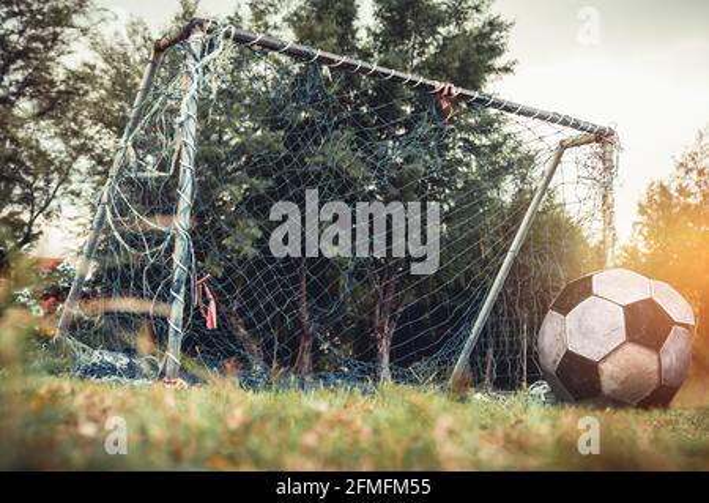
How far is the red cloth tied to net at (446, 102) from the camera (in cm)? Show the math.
Endpoints: (438, 83), (449, 120)
Real size ~ 32.4 cm
Size in the image = sqrt((449 - 438)**2 + (120 - 83)**2) = 39 px
Focal length ~ 560 px
Depth = focal length * real size / size in the image = 560 * 32.4 / 39 = 465.2 cm
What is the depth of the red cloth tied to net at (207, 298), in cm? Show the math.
Endpoints: (200, 278), (214, 329)
Real size ~ 30.5 cm
Size in the image = sqrt((214 - 200)**2 + (329 - 278)**2) = 53 px
Depth = focal length * real size / size in the image = 560 * 30.5 / 53 = 322.3 cm
